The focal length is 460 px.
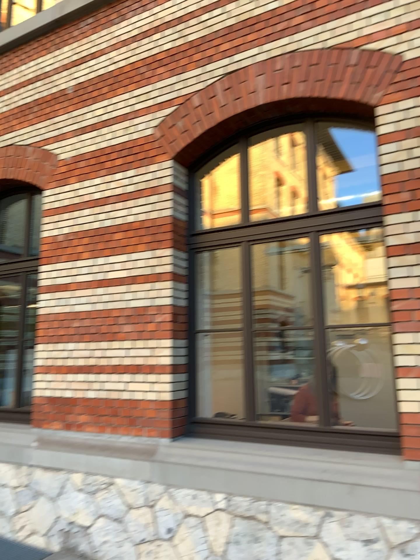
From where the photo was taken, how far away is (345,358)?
4047 millimetres

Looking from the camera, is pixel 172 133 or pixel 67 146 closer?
pixel 172 133

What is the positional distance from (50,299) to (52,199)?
3.38 feet

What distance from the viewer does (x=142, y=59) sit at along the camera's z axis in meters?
4.45

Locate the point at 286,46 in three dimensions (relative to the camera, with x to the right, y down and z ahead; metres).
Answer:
(0.61, -1.80, 3.67)

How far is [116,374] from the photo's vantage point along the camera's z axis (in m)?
4.02

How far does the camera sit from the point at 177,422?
3.72m

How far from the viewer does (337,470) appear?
2.95 metres

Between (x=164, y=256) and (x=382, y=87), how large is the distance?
6.87ft

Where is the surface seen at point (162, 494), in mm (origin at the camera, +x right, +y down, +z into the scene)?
(-357, 1669, 3510)

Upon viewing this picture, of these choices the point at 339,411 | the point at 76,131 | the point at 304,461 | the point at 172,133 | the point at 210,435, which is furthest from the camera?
the point at 76,131

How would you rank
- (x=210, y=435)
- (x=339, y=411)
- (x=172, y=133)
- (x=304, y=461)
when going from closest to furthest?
(x=304, y=461)
(x=210, y=435)
(x=339, y=411)
(x=172, y=133)

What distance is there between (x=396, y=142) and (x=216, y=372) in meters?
2.46

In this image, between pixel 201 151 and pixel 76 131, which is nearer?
pixel 201 151

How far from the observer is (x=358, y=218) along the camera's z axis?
3443 mm

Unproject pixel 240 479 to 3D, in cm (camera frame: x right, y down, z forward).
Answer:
(22, 143, 323)

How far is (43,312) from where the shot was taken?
15.0 feet

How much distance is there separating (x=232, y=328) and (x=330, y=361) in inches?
36.6

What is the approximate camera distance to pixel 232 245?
159 inches

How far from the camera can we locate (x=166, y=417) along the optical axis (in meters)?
3.72

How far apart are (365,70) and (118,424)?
337cm

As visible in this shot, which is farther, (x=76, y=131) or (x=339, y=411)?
(x=76, y=131)

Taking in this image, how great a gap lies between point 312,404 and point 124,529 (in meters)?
1.81
